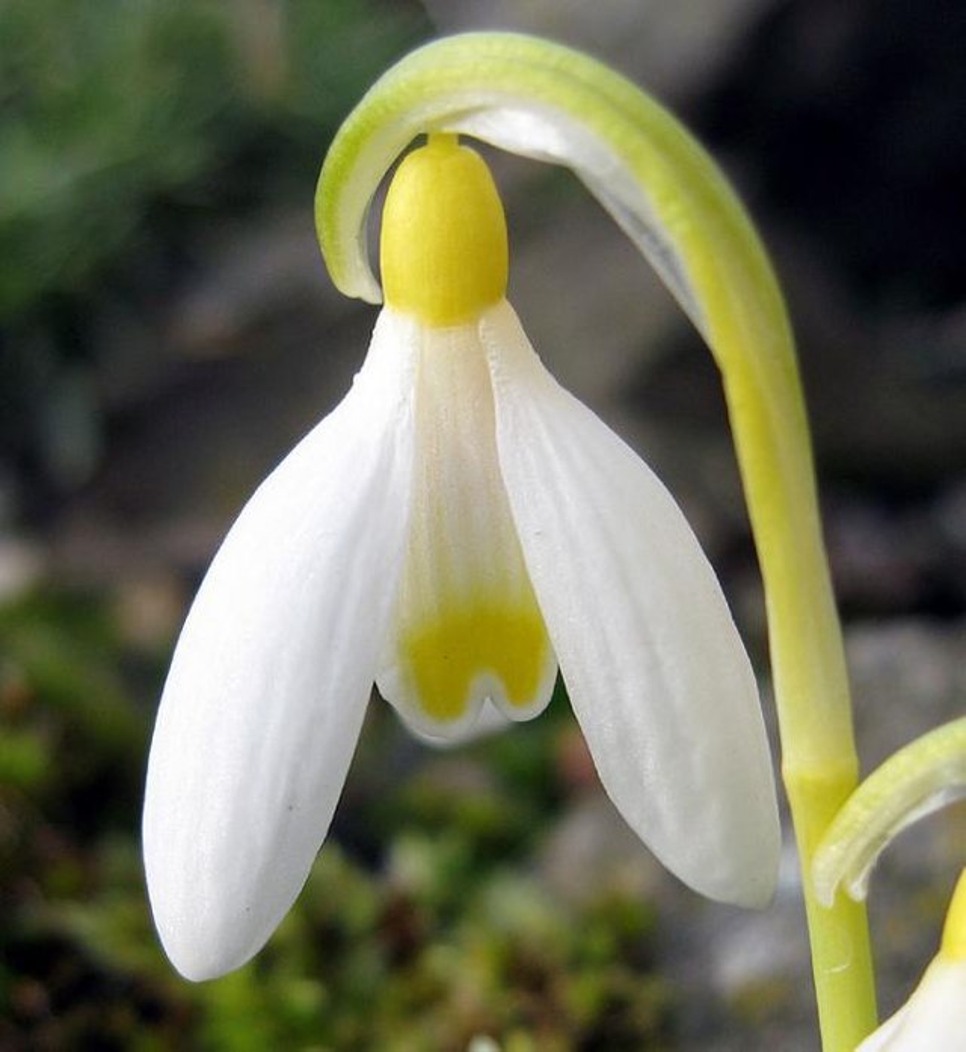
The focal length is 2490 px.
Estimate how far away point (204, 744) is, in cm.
7.2
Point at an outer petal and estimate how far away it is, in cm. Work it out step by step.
Location: (279, 672)
Edge pixels: (180, 971), (393, 319)
Size in pixels = sqrt((393 - 180)^2 + (971 - 319)^2) = 686 px
True size: about 2.0 cm
Depth = focal length * true size / size in pixels = 2490 * 2.0 / 686 = 7.3 cm
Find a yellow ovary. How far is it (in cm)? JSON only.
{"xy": [443, 236], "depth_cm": 7.5}
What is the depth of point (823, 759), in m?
0.076
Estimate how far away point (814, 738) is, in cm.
7.5
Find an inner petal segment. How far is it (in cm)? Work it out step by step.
Location: (462, 562)
Edge pixels: (453, 326), (471, 722)
Size in pixels = sqrt((471 - 453)^2 + (722 - 326)^2) = 396 px
True size: about 1.2 cm
Depth = focal length * true size / size in pixels = 2490 * 1.2 / 396 = 7.5 cm
